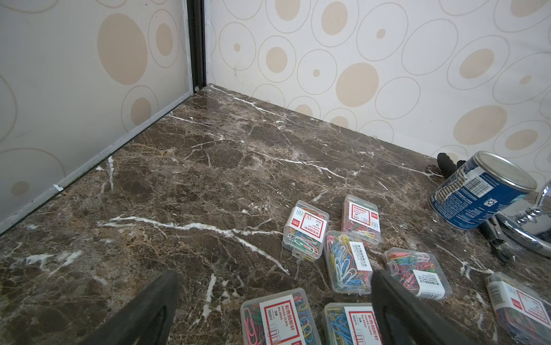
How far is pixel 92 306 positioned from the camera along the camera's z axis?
0.18 metres

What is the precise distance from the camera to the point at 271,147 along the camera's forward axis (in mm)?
411

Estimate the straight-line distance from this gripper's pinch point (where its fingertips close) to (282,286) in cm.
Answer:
15.4

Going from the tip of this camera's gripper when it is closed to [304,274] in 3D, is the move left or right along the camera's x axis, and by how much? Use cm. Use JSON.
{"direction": "right", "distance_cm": 3.9}

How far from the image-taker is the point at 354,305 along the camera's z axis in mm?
212

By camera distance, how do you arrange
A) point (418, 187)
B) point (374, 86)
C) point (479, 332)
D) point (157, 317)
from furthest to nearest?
point (374, 86)
point (418, 187)
point (479, 332)
point (157, 317)

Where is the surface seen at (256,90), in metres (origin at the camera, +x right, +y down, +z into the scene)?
(-0.050, -0.228, 0.578)

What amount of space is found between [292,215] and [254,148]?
172mm

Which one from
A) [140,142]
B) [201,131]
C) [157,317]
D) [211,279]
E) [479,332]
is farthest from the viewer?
[201,131]

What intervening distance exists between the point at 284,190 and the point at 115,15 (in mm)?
388

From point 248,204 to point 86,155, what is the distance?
0.974 feet

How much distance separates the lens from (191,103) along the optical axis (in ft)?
1.52

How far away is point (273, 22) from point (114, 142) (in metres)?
0.44

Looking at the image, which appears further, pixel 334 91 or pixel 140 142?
pixel 334 91

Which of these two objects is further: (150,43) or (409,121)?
(409,121)

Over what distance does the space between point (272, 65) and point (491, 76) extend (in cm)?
51.9

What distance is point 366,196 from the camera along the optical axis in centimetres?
36.9

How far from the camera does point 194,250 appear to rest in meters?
0.23

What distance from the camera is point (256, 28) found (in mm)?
487

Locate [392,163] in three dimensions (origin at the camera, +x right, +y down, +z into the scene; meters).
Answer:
(0.291, -0.019, 0.470)

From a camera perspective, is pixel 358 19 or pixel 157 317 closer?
pixel 157 317

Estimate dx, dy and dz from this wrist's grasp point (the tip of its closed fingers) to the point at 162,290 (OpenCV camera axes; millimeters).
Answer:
(-47, -4, -14)

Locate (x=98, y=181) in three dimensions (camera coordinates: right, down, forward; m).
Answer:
(-0.245, 0.012, 0.270)

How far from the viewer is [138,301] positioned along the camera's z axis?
2.85 inches

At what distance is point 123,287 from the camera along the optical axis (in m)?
0.20

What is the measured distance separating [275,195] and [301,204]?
49mm

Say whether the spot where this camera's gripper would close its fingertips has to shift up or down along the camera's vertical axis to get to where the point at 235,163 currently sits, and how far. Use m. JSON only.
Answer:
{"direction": "up", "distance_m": 0.065}
